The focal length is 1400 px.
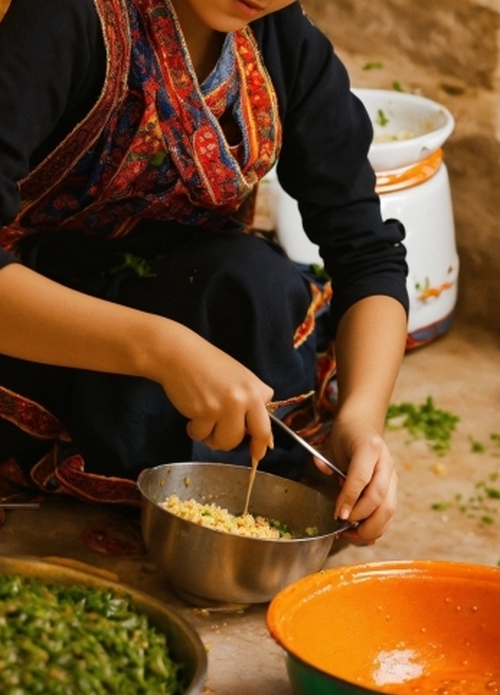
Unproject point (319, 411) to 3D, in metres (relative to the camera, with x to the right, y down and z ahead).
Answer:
(0.14, 0.13, 2.77)

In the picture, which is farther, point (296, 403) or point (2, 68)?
point (296, 403)

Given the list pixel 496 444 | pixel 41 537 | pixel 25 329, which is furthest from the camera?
pixel 496 444

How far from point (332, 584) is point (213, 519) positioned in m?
0.27

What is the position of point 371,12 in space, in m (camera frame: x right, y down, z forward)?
(0.33, -0.91, 3.79)

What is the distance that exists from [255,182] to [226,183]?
10 cm

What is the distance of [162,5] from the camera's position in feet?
7.80

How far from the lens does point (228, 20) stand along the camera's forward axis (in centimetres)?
228

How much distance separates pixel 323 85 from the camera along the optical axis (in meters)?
2.62

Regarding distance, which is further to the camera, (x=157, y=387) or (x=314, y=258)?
(x=314, y=258)

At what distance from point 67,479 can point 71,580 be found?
59 cm

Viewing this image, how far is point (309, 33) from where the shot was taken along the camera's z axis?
2610mm

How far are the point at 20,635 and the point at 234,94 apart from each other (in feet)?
3.59

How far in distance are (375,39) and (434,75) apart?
193 mm

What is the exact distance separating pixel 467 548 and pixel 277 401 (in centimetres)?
47

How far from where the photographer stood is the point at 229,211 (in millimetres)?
2672

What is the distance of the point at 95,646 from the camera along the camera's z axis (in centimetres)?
180

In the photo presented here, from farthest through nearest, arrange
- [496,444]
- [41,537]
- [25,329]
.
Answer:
[496,444]
[41,537]
[25,329]

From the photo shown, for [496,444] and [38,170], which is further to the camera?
[496,444]

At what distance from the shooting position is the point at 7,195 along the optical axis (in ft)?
7.18

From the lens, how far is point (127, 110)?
2406 mm

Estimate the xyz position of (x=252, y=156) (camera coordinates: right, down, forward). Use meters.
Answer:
(0.01, -0.35, 2.53)

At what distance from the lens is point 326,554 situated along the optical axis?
227cm
